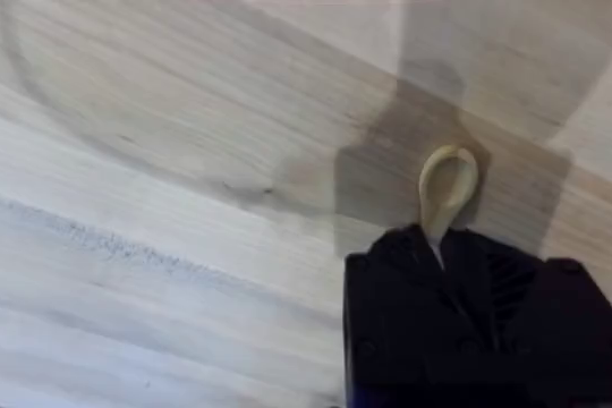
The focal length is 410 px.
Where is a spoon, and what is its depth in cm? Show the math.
Pixel: (447, 189)
Opposite edges: (418, 185), (461, 208)
Apparent size = √((461 - 418)² + (208 - 185)²) = 49 px
True size ≈ 2.4 cm
Distance = focal length × true size / apparent size = 410 × 2.4 / 49 = 20.1 cm
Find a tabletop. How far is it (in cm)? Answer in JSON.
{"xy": [150, 170], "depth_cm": 19.4}
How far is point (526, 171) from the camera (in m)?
0.188
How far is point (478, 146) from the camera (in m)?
0.181
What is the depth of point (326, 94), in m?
0.171
